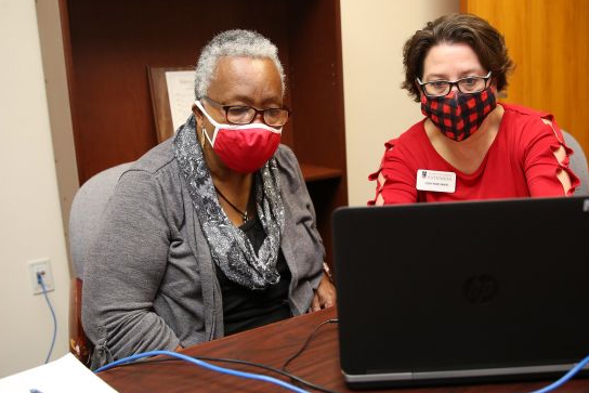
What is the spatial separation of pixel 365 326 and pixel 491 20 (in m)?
2.21

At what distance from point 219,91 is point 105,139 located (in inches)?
36.7

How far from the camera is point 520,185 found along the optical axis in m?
1.52

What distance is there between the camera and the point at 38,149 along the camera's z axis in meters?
2.05

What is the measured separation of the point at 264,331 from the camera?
1011mm

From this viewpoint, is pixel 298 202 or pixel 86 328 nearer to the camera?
pixel 86 328

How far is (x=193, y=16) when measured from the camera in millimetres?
2275

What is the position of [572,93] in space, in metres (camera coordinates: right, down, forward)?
(1.40, -0.52, 2.97)

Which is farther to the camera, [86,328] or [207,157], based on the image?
[207,157]

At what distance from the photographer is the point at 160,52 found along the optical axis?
222 centimetres

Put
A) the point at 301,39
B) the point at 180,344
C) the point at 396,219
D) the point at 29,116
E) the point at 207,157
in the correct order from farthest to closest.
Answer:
the point at 301,39 → the point at 29,116 → the point at 207,157 → the point at 180,344 → the point at 396,219

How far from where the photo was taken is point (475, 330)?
29.5 inches

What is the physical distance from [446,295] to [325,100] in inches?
65.4

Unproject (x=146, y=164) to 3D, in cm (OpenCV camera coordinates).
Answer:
(-31, -7, 131)

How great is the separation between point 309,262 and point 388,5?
65.4 inches

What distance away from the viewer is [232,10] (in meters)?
2.36

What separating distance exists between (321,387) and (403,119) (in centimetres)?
218

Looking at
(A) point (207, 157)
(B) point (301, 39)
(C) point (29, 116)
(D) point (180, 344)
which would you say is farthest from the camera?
(B) point (301, 39)

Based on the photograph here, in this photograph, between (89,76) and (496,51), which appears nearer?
(496,51)

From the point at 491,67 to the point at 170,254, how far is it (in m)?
0.92

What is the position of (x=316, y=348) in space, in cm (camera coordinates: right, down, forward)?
(3, 24, 94)

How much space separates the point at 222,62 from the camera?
1357mm

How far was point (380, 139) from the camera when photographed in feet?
9.18
